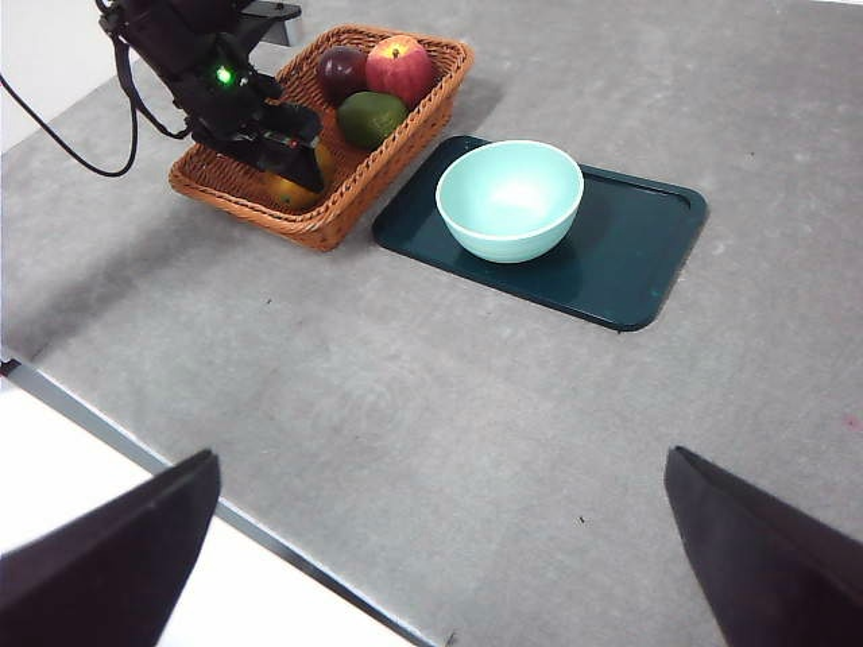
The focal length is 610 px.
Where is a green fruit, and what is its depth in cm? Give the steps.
Pixel: (370, 115)
Endpoints: (345, 139), (390, 94)
Size in pixels = sqrt((390 - 345)^2 + (139 - 94)^2) = 64 px
Actual size: about 6.2 cm
Distance from the camera = focal length * actual size / size in pixels = 610 * 6.2 / 64 = 59.1 cm
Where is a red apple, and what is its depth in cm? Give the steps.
Pixel: (399, 68)
Endpoints: (370, 53), (433, 84)
Size in pixels = sqrt((433 - 370)^2 + (84 - 53)^2) = 70 px
Actual size: about 7.0 cm
Distance from the camera = focal length * actual size / size in pixels = 610 * 7.0 / 70 = 61.0 cm
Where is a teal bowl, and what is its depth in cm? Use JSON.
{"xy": [507, 198], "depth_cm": 54.5}
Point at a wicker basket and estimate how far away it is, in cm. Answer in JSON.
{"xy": [205, 175], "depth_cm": 59.7}
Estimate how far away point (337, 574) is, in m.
0.389
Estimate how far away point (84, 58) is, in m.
0.818
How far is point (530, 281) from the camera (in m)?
0.505
